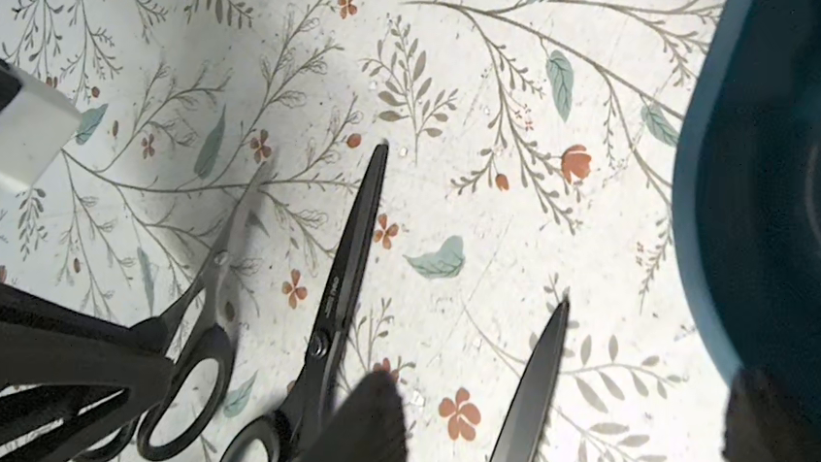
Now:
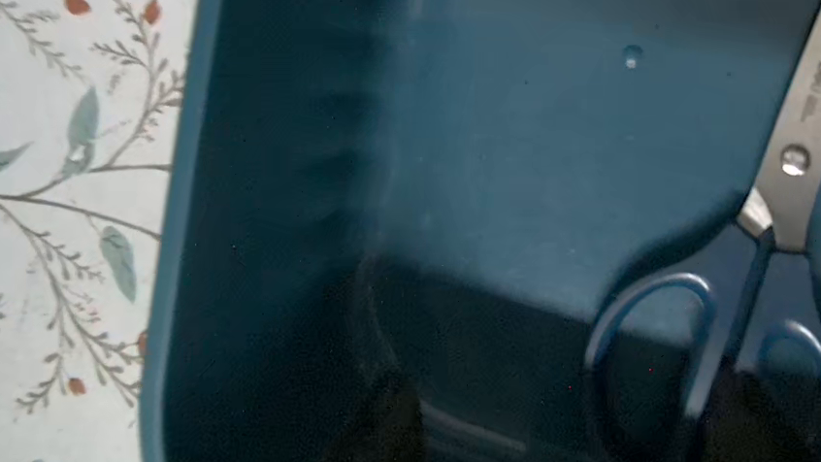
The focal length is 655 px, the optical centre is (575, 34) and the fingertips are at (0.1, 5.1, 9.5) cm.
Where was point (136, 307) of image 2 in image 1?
[567, 125]
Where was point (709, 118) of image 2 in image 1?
out of view
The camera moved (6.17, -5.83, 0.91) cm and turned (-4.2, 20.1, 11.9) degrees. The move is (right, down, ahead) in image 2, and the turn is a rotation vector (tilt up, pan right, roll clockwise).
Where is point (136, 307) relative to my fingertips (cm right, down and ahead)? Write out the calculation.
Same point in image 1: (567, 125)
Lens distortion: small
Without the rotation = (567, 125) rotated by (4.2, -20.1, -11.9) degrees = (345, 105)
Parallax in x = 345 - 136 = 209 px
Pixels from centre = 345 - 575 = -230 px
Depth = (focal length * move right - pixels from centre * move ahead) / parallax = (655 * 6.17 - (-230) * 0.91) / 209 = (4041.35 - (-209.3)) / 209 = 4250.65 / 209 = 20.3 cm
Right of the camera ~ -13.6 cm
Down from the camera ~ 7.9 cm
Offset = (right, down, depth) - fingertips = (-13.6, 7.9, 20.3) - (0.1, 5.1, 9.5) = (-13.7, 2.8, 10.8) cm
Between the fingers? no
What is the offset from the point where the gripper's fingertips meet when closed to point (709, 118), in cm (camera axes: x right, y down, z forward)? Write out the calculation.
Same point in image 1: out of view, so can't triangulate
Estimated depth ~ 17.7 cm
Right of the camera ~ 3.6 cm
Down from the camera ~ 2.1 cm
Offset = (right, down, depth) - fingertips = (3.6, 2.1, 17.7) - (0.1, 5.1, 9.5) = (3.5, -3.0, 8.2) cm
Between the fingers? no
